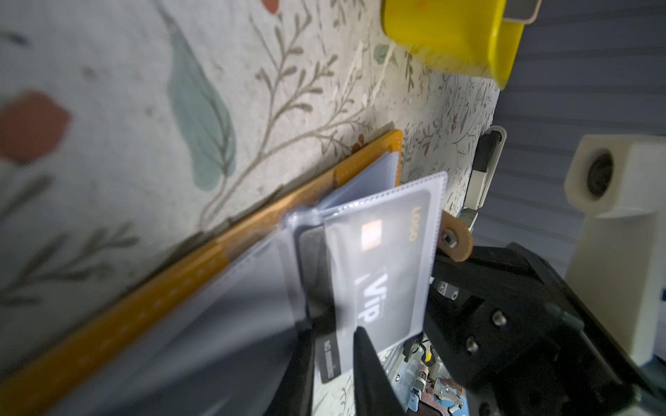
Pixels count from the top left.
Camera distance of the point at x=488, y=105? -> 402 mm
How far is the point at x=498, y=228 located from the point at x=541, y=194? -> 114 mm
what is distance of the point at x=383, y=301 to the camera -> 107 mm
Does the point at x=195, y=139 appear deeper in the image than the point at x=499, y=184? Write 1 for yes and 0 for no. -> 0
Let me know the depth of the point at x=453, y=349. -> 132 mm
